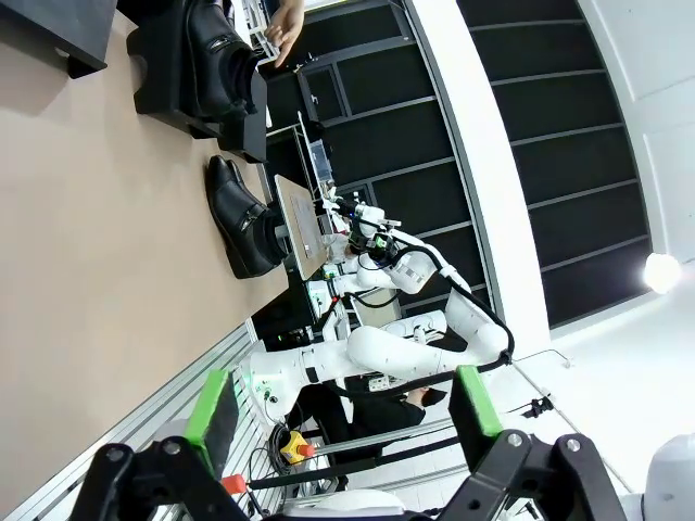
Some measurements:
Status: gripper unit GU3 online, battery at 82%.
Prompt: How far into the scene is the point seen at (163, 100), counting from the camera?
Response: 52 centimetres

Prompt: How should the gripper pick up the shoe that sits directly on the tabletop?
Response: Gently, by the sides, without scuffing the leather.

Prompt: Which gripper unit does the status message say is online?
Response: The gripper unit online is GU3.

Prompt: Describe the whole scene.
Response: The view is turned on its side and shows a tan tabletop with black dress shoes, one of them resting on a black object. A white robot arm stands beyond the table, with people partly visible near it and large dark windows behind. Black gripper fingers with green pads show at the edge of the picture.

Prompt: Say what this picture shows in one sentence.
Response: A robot gripper's camera looks sideways across a tan tabletop with black leather shoes on it, with a white robot arm and dark windows beyond.

Prompt: Does point (569, 122) fall at a range of less than 1000 centimetres from the camera?
Response: yes

